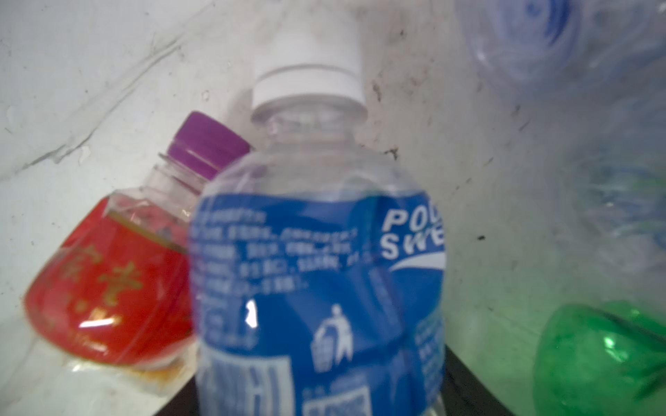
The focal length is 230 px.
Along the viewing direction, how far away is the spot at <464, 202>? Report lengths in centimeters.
It's roughly 9.2 centimeters from the lens.
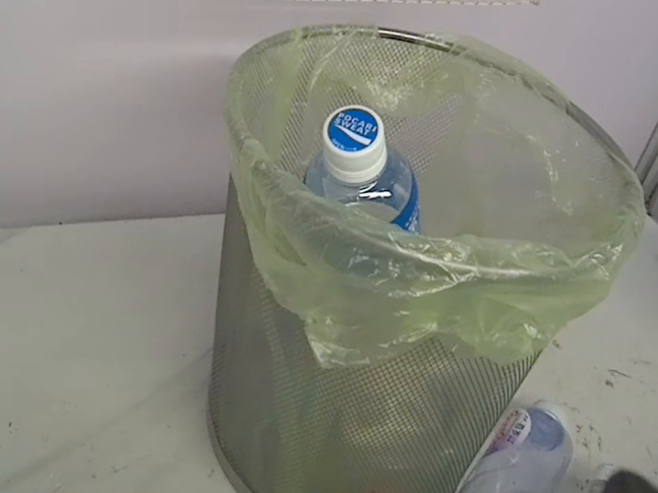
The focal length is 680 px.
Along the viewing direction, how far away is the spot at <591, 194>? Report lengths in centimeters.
It's roughly 45.6 centimeters from the lens.
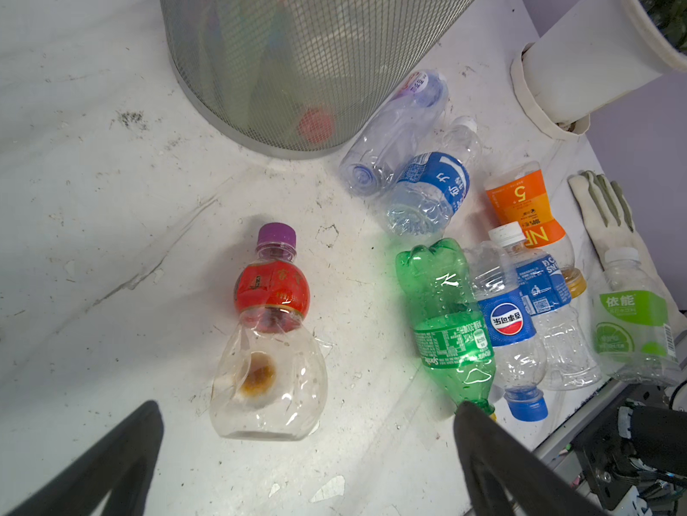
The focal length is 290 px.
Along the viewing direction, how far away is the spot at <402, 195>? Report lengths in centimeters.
It's roughly 27.0 centimeters from the lens.
